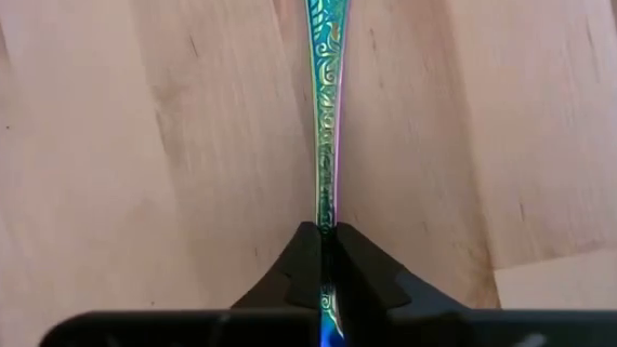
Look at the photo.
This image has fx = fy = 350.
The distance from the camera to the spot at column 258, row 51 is 0.09 metres.
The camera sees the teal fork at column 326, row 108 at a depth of 0.09 metres.
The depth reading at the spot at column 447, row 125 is 0.09 metres.
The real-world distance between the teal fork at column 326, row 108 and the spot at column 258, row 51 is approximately 0.02 metres.
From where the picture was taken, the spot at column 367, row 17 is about 0.09 metres away.
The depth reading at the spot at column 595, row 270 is 0.09 metres.
